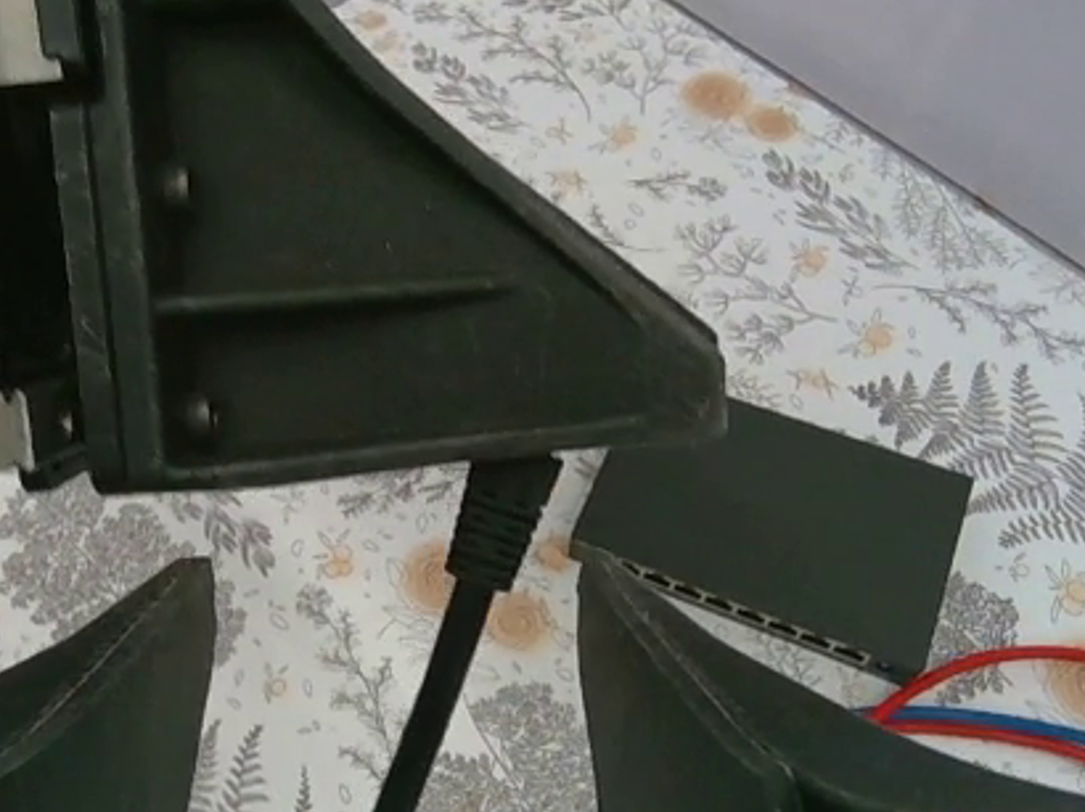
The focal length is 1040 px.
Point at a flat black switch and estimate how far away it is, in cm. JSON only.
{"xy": [779, 519], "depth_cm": 47.1}
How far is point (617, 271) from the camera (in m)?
0.139
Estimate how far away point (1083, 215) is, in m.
0.547
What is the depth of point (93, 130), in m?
0.122
